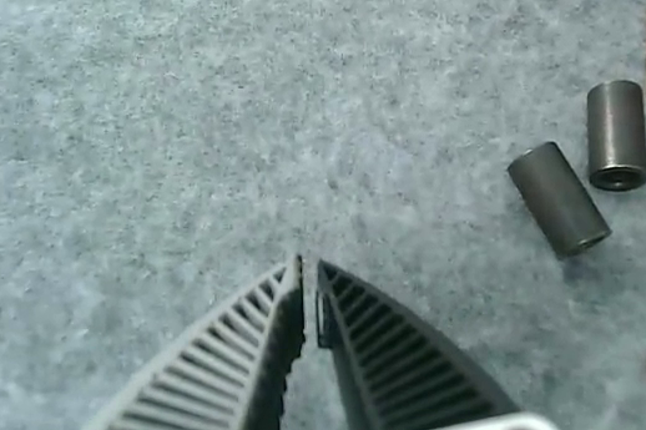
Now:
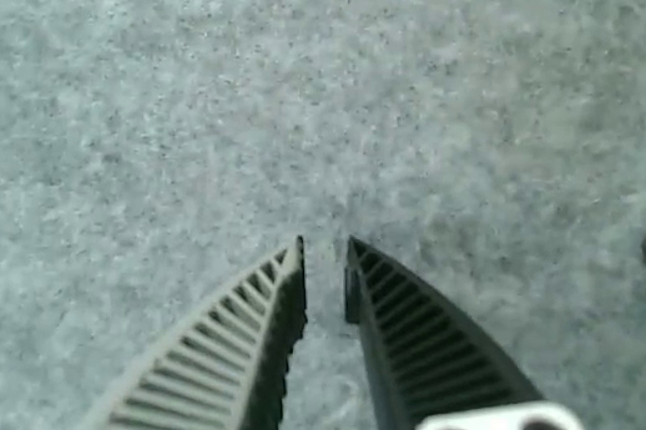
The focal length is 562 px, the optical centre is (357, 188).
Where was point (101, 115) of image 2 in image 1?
[72, 109]
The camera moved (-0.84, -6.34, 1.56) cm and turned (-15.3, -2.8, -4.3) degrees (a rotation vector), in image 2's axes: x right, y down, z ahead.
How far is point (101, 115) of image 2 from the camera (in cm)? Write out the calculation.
Match in image 1: (72, 109)
Lens distortion: small
Corrected for the turn = (72, 109) rotated by (15.3, 2.8, 4.3) degrees = (97, -72)
Shift in y = -72 - 115 = -187 px
Pixels from centre = -72 - 188 = -260 px
Depth = (focal length · move down - pixels from centre · move ahead) / shift = (562 · (-6.34) - (-260) · 1.56) / (-187) = (-3563.08 - (-405.6)) / (-187) = -3157.48 / (-187) = 16.9 cm
